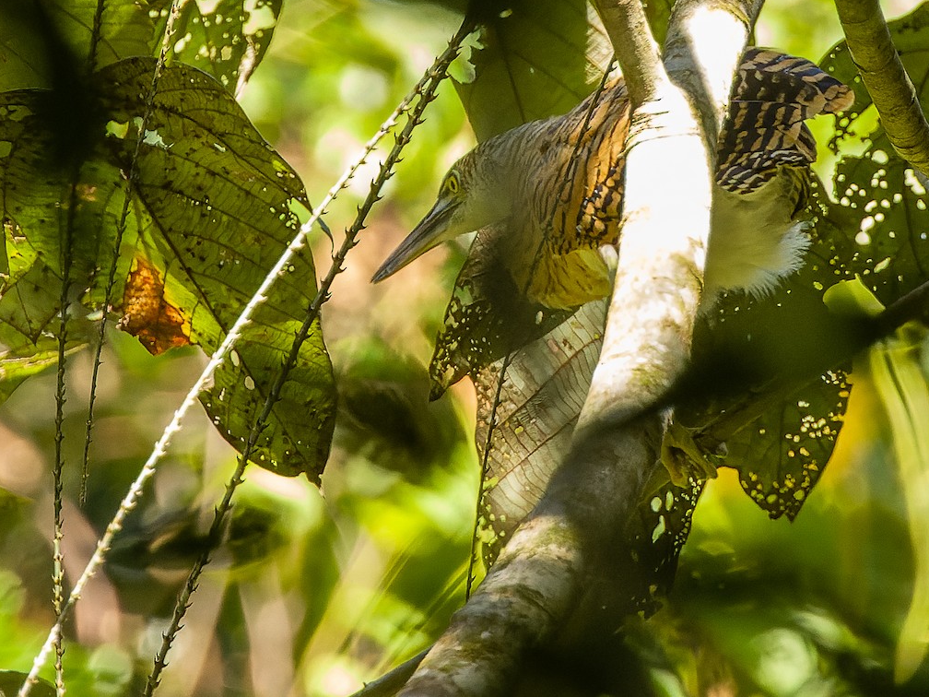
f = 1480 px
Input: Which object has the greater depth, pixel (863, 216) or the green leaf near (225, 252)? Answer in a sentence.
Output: I think pixel (863, 216).
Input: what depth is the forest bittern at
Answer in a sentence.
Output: The forest bittern sits about 127.6 cm away.
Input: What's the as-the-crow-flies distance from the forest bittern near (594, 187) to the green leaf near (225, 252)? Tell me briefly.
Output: Somewhere around 32.9 cm.
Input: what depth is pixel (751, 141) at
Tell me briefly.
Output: Roughly 120.8 cm.
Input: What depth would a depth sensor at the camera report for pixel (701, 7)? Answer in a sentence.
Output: It's 106.4 cm away.
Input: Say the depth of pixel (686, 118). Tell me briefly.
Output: Roughly 92.9 cm.
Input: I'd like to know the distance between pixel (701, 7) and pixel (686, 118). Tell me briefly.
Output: roughly 16.9 cm
